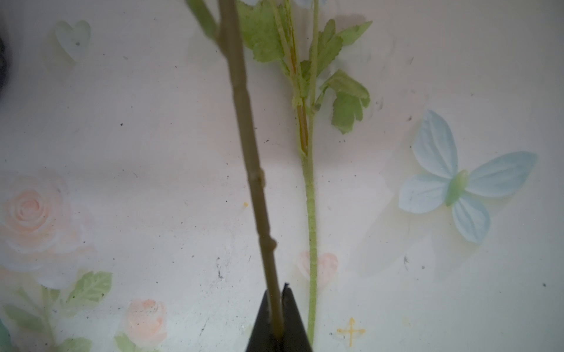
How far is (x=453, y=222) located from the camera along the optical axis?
177mm

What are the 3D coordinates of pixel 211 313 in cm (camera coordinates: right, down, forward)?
(-6.4, 11.9, 19.5)

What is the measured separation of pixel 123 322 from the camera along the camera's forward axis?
20.1 centimetres

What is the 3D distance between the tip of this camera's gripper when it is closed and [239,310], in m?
0.12

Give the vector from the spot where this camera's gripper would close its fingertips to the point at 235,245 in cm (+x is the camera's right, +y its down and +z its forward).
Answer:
(-4.0, 0.5, 9.4)

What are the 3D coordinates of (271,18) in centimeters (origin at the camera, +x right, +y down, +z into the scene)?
(-0.5, -13.4, 17.1)

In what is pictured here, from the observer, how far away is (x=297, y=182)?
0.597 feet

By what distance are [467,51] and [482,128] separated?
63 mm

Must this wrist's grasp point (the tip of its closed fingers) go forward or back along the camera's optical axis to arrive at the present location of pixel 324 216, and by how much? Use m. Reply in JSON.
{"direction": "forward", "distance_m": 0.088}

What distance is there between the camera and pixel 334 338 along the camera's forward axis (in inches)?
7.47

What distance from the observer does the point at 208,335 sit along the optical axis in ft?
0.64

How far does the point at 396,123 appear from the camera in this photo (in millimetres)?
174

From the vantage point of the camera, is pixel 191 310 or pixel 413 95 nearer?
pixel 413 95

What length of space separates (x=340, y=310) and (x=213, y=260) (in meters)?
0.13

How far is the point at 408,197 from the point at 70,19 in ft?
1.14

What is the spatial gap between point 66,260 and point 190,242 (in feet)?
0.43

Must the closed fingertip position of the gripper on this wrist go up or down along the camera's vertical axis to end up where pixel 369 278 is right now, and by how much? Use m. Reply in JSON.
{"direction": "down", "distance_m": 0.031}

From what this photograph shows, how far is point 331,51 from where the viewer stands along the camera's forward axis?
0.567 feet

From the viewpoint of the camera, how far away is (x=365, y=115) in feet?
0.57

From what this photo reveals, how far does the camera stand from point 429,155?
17.5 centimetres

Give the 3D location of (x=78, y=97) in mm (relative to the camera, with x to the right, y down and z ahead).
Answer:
(-188, -77, 188)

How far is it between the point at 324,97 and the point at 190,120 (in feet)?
0.41

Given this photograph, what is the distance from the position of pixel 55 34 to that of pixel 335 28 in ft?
0.85
